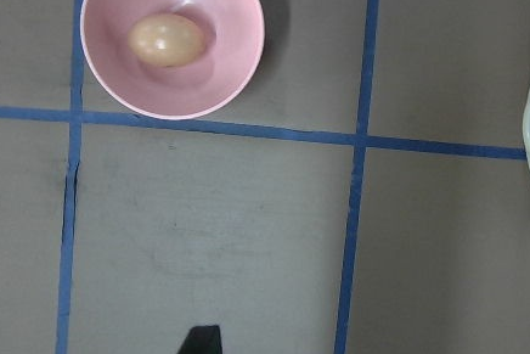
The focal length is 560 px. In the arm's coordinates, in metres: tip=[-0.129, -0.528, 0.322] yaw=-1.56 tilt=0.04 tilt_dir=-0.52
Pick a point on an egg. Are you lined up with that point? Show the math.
Egg: at (164, 40)
Going straight down, the gripper lands at: (351, 176)
Gap right in the image ≈ -0.145 m
Gap up in the image ≈ 0.113 m
Image right, in the arm's axes = (cos(yaw), sin(yaw)) = (cos(-1.56), sin(-1.56)) = (0.011, -1.000)
Image up, in the arm's axes = (-sin(yaw), cos(yaw)) = (1.000, 0.011)
Move = gap right × image right + gap up × image up = -0.145 × (0.011, -1.000) + 0.113 × (1.000, 0.011) = (0.111, 0.146) m
Target = tip + move = (-0.129, -0.528) + (0.111, 0.146) = (-0.018, -0.382) m
Length of the move = √(0.111² + 0.146²) = 0.183 m
Lined up (within 0.02 m)? 0.183 ≥ 0.02, so no
